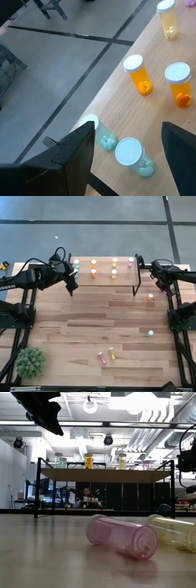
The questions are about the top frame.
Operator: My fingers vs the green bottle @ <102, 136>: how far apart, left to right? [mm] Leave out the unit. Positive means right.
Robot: -26
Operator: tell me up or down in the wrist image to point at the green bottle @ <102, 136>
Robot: down
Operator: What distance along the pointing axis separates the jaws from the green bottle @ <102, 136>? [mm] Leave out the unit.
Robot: 86
